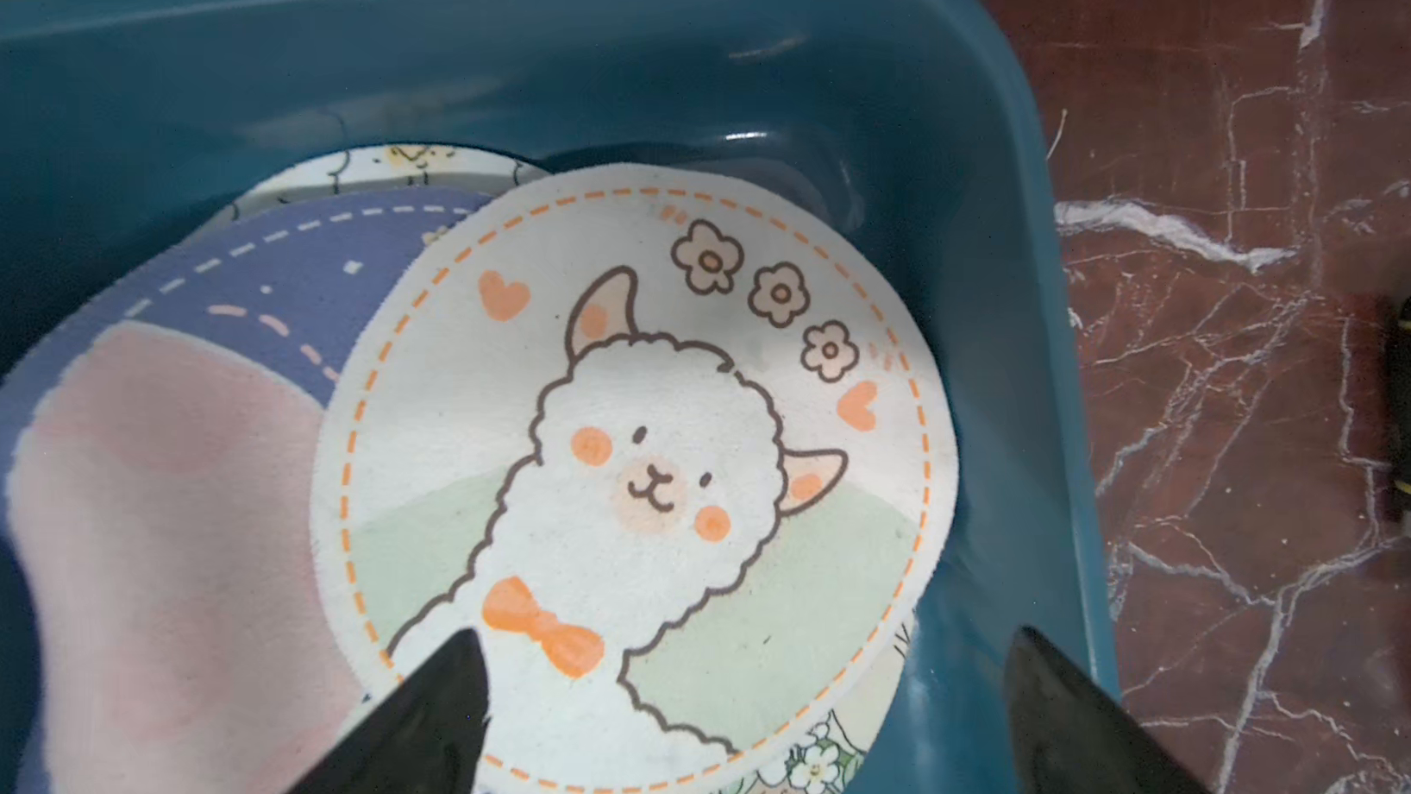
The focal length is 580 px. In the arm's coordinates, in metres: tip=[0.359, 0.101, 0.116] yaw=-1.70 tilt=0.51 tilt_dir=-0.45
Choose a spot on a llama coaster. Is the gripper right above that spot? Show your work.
Llama coaster: pixel (636, 481)
Going straight down, the gripper lands at: (700, 520)
Error right in the picture: about -0.018 m
Error up in the picture: about 0.011 m
Picture right, in the arm's axes = (cos(yaw), sin(yaw)) = (cos(-1.70), sin(-1.70)) = (-0.129, -0.992)
Picture up, in the arm's axes = (-sin(yaw), cos(yaw)) = (0.992, -0.129)
Move = error right * picture right + error up * picture up = -0.018 * (-0.129, -0.992) + 0.011 * (0.992, -0.129) = (0.013, 0.016) m
Goal = tip + move = (0.359, 0.101) + (0.013, 0.016) = (0.372, 0.117) m
Distance to move = sqrt(0.013^2 + 0.016^2) = 0.021 m
Lined up (within 0.02 m)? 0.021 >= 0.02, so no
